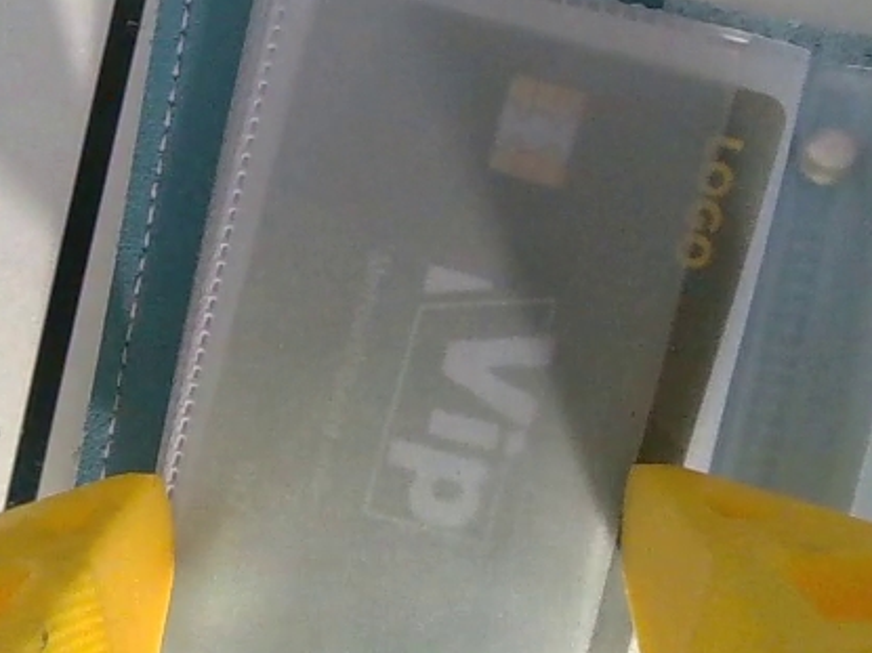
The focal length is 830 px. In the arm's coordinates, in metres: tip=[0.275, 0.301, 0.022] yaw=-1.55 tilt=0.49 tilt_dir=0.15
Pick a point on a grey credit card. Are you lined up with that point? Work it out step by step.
Grey credit card: pixel (438, 330)
Going straight down, the gripper lands at: (394, 511)
Gap right in the picture ~ 0.005 m
Gap up in the picture ~ 0.021 m
Picture right, in the arm's axes = (cos(yaw), sin(yaw)) = (cos(-1.55), sin(-1.55)) = (0.021, -1.000)
Picture up, in the arm's axes = (-sin(yaw), cos(yaw)) = (1.000, 0.021)
Move = gap right * picture right + gap up * picture up = 0.005 * (0.021, -1.000) + 0.021 * (1.000, 0.021) = (0.021, -0.005) m
Target = tip + move = (0.275, 0.301) + (0.021, -0.005) = (0.296, 0.296) m
Distance to move = sqrt(0.021**2 + (-0.005)**2) = 0.022 m
Lined up (within 0.02 m)? 0.022 >= 0.02, so no
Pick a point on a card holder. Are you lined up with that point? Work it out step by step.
Card holder: pixel (152, 223)
Going straight down, the gripper lands at: (394, 511)
Gap right in the picture ~ -0.028 m
Gap up in the picture ~ 0.034 m
Picture right, in the arm's axes = (cos(yaw), sin(yaw)) = (cos(-1.55), sin(-1.55)) = (0.021, -1.000)
Picture up, in the arm's axes = (-sin(yaw), cos(yaw)) = (1.000, 0.021)
Move = gap right * picture right + gap up * picture up = -0.028 * (0.021, -1.000) + 0.034 * (1.000, 0.021) = (0.033, 0.029) m
Target = tip + move = (0.275, 0.301) + (0.033, 0.029) = (0.308, 0.330) m
Distance to move = sqrt(0.033**2 + 0.029**2) = 0.044 m
Lined up (within 0.02 m)? 0.044 >= 0.02, so no
